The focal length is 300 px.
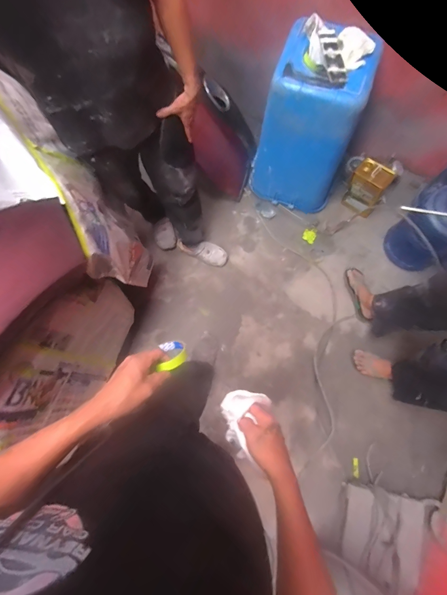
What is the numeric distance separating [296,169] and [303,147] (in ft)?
0.395

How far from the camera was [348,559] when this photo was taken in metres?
1.092

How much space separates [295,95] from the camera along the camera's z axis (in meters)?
1.082

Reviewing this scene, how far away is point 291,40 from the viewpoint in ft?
3.490

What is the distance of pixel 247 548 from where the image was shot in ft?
1.422

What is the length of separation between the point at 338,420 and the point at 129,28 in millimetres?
1453

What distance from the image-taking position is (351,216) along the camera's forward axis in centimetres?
150.4

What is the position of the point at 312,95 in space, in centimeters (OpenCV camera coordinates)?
(32.1, -72.9, 106.8)

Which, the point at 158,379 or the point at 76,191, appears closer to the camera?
the point at 158,379

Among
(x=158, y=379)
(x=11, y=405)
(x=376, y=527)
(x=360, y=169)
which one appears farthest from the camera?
(x=360, y=169)

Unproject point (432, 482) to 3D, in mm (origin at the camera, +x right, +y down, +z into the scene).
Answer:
(840, 746, 1192)

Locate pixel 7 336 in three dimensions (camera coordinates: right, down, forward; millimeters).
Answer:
(-435, 79, 598)

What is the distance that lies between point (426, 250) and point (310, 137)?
28.62 inches

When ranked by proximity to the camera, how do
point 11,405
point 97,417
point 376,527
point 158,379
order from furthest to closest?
point 376,527
point 11,405
point 158,379
point 97,417

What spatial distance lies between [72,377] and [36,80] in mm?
784

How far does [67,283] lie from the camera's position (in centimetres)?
71.1

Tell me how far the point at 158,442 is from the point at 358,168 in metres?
1.428

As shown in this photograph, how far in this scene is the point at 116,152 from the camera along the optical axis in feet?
2.969

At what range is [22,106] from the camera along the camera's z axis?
84.3 centimetres

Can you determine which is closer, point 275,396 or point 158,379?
point 158,379

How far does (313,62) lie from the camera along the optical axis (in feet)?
3.578

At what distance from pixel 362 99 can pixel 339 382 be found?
111.0 cm

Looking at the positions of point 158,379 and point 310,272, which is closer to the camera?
point 158,379
